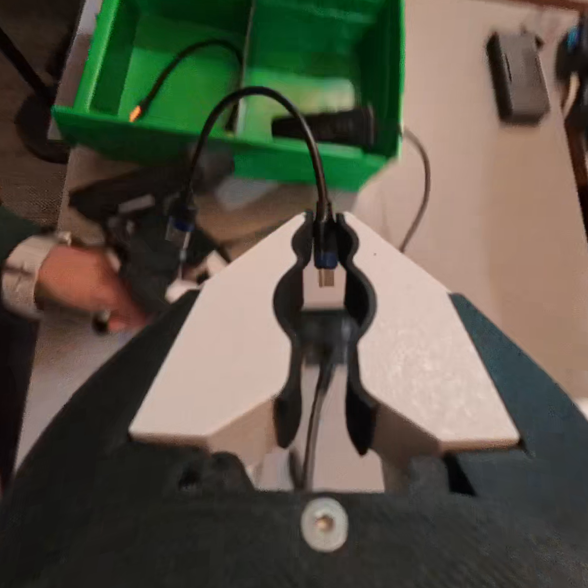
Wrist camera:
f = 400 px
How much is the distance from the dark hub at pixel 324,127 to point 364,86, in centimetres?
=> The distance is about 13.1 cm.
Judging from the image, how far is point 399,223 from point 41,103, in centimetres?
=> It's about 115.7 cm.
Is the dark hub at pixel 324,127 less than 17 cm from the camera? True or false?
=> False.
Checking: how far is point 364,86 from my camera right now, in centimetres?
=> Estimated at 43.0 cm.
